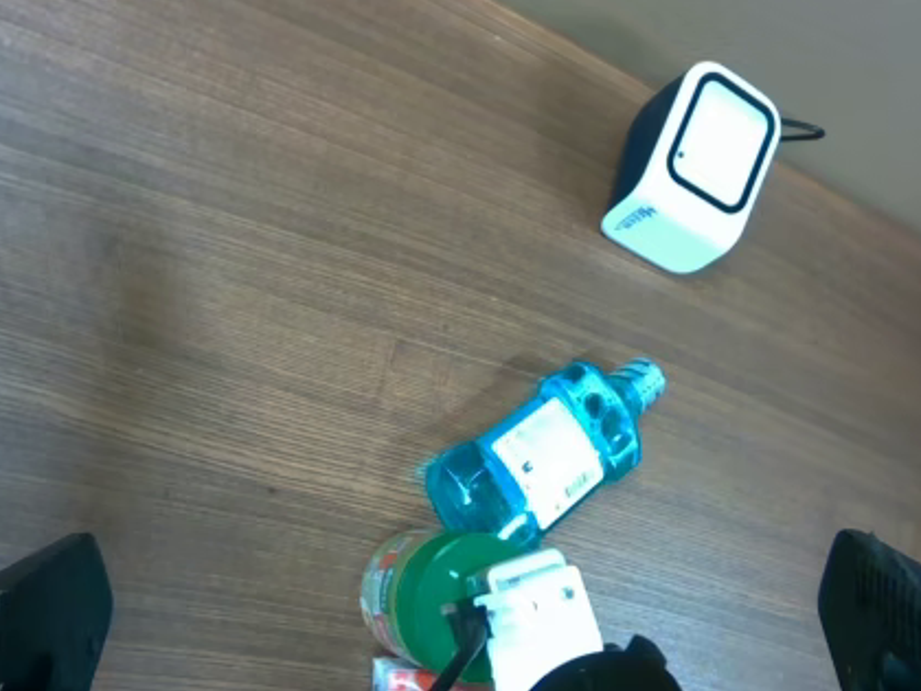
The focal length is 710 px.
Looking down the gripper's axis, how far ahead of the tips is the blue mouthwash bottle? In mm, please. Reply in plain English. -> Looks like 251 mm.
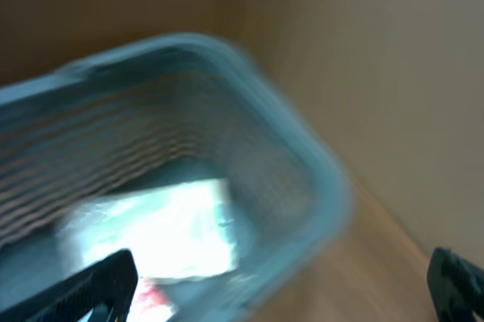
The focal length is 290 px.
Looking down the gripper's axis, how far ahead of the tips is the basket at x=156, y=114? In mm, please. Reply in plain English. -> Looks like 322 mm.
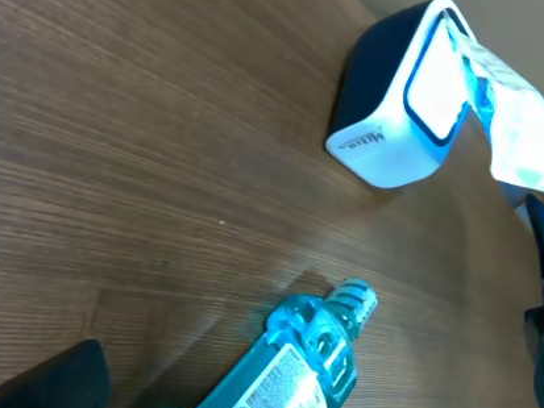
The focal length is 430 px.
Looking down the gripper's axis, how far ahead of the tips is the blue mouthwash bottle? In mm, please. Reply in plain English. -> Looks like 98 mm.
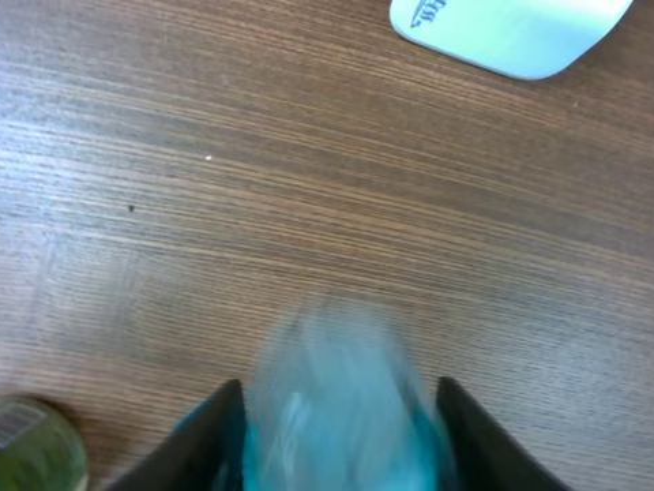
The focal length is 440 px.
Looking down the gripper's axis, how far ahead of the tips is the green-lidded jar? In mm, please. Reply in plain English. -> Looks like 37 mm.
